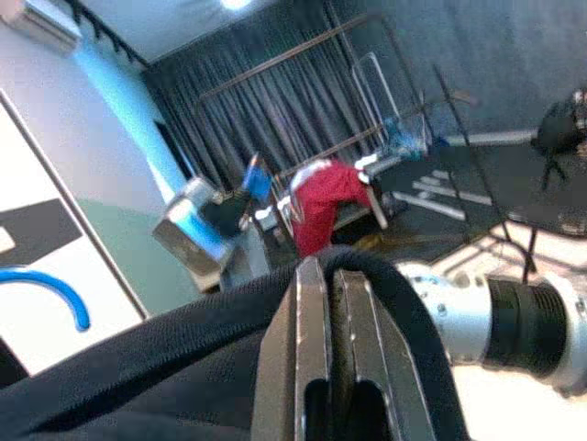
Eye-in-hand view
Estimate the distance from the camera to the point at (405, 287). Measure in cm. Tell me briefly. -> Roughly 10.7 centimetres from the viewpoint.
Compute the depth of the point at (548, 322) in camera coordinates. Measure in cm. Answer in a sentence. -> It's 24.0 centimetres away.
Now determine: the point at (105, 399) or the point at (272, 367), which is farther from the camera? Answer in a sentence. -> The point at (105, 399) is the more distant one.
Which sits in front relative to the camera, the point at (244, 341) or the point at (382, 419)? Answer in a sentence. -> I'd say the point at (382, 419).
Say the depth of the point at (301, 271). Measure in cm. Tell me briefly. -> Close to 9.0 centimetres.
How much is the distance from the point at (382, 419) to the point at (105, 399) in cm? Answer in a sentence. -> They're about 7.7 centimetres apart.
